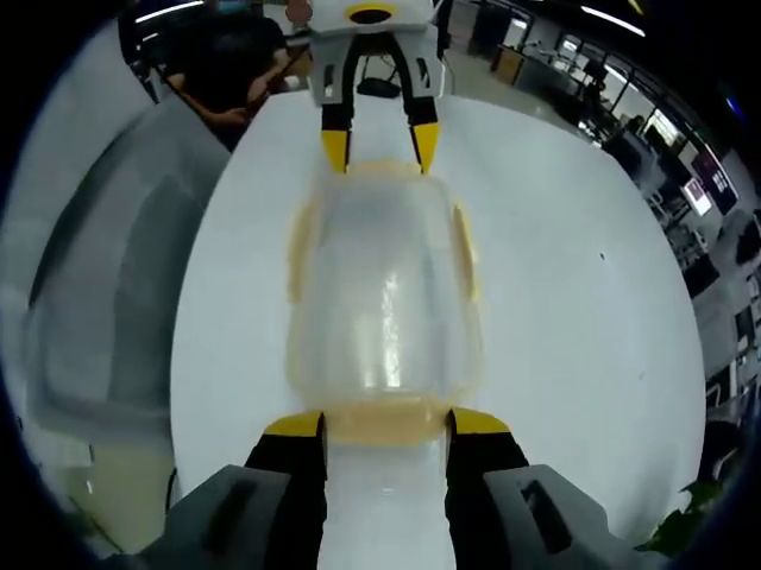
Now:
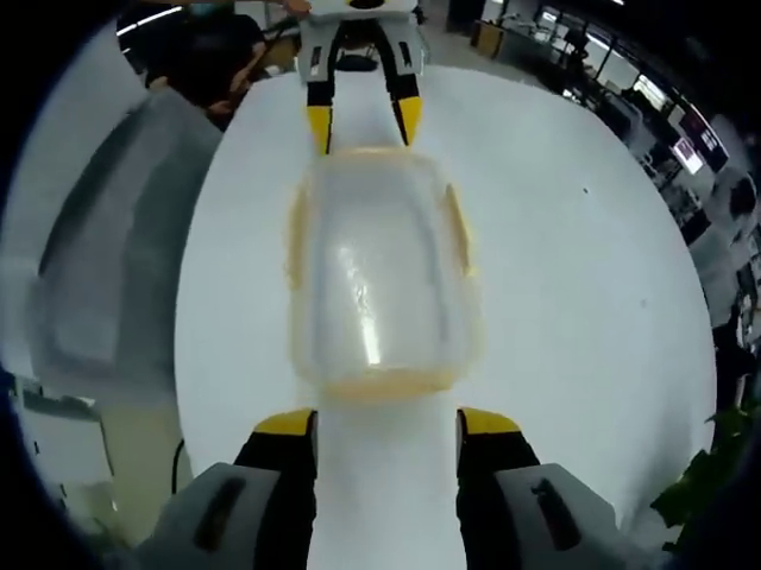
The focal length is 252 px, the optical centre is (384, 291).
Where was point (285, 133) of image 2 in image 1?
[297, 156]
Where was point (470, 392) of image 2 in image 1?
hidden
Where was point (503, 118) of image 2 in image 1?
[519, 153]
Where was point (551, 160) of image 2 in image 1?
[563, 203]
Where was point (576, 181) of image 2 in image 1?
[585, 226]
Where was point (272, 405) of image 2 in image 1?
hidden
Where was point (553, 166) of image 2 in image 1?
[565, 210]
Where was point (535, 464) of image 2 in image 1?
on the gripper
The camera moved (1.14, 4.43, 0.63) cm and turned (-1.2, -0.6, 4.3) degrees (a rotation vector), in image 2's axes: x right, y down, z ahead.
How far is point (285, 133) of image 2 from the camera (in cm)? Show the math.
Match in image 1: (297, 156)
Lens distortion: too large to triangulate
Depth ~ 30.2 cm
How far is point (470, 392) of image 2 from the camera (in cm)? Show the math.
Match in image 1: hidden, so can't triangulate
Depth ~ 19.0 cm
